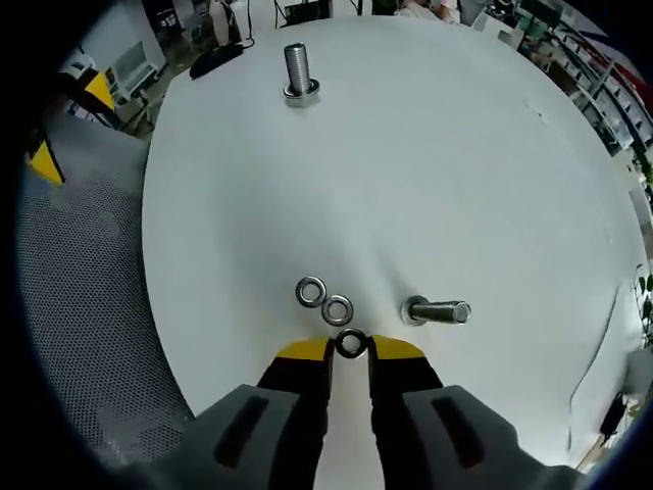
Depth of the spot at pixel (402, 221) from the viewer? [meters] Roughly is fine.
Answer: Approximately 0.15 meters.
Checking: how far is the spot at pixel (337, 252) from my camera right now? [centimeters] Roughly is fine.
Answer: It's 14 centimeters away.
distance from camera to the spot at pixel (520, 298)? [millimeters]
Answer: 126 millimeters from the camera.
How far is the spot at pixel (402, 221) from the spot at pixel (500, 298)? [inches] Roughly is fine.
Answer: Just about 4 inches.
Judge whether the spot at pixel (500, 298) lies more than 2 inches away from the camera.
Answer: Yes
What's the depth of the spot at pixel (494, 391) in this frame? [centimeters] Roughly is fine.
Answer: Close to 11 centimeters.
